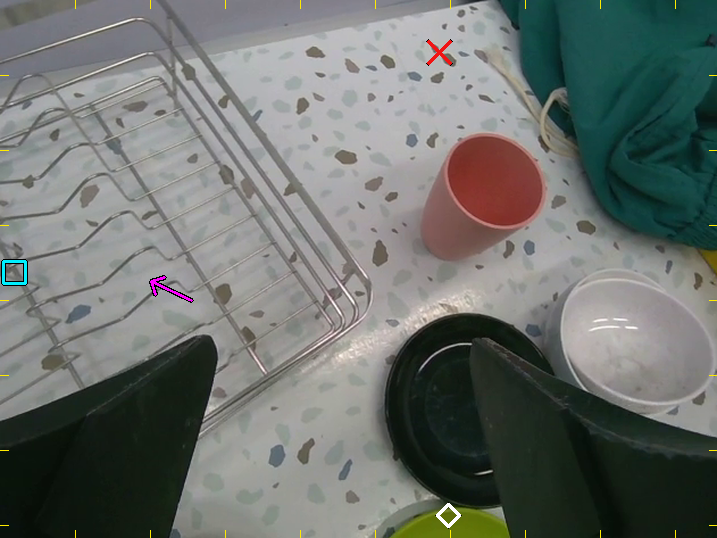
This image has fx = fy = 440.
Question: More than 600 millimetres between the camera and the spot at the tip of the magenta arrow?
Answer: no

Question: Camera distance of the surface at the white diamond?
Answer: 325 millimetres

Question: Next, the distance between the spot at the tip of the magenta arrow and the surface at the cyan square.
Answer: 104 millimetres

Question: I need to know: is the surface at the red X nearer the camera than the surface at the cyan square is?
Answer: no

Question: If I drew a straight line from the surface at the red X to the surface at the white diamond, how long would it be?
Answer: 455 millimetres

